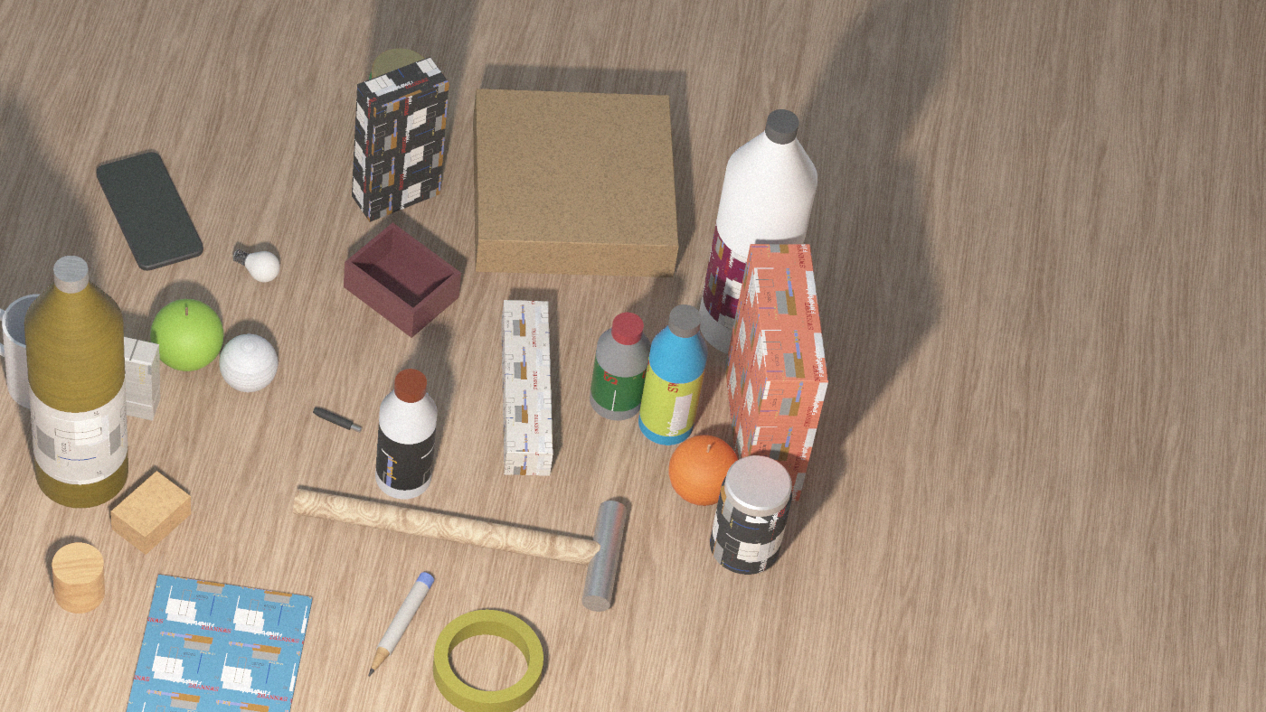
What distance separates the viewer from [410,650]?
3.11 m

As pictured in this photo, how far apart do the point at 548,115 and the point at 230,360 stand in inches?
17.76

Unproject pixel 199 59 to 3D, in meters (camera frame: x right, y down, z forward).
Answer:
(-0.456, -0.312, 3.519)

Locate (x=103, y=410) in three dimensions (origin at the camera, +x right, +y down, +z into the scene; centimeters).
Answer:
(-48.3, 5.0, 305.9)

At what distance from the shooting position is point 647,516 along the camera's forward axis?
322.8 cm

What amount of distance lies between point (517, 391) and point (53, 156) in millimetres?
561

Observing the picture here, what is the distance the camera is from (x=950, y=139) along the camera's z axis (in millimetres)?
3557

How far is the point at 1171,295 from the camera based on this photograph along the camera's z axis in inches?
136.16

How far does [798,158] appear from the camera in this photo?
10.361 feet

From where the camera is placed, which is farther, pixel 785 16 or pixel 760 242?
pixel 785 16

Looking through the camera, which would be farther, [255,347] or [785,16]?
[785,16]

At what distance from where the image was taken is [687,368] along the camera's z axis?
10.446ft

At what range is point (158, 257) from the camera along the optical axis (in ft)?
10.98

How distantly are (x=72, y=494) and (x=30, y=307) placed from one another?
0.23m

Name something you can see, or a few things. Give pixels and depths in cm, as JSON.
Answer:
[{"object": "ball", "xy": [248, 362], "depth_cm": 322.6}]

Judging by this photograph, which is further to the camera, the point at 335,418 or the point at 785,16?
the point at 785,16

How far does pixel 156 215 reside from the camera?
3378mm

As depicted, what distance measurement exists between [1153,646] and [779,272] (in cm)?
50.6
